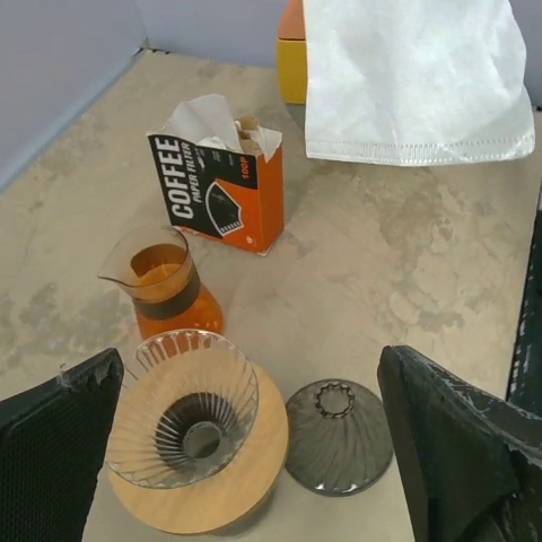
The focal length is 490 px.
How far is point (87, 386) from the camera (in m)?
0.121
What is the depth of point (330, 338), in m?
0.511
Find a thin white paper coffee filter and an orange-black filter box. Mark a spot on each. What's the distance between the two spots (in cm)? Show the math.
Thin white paper coffee filter: at (419, 101), depth ≈ 18.5 cm
Orange-black filter box: at (216, 153), depth ≈ 50.3 cm
Offset across the image ≈ 13.7 cm
Depth offset = 50.3 - 18.5 = 31.8 cm
Total distance = √(offset across the image² + depth offset²) = √(13.7² + 31.8²) = 34.6 cm
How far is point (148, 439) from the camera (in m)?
0.312
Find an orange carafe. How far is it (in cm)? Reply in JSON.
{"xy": [149, 264], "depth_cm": 48.0}
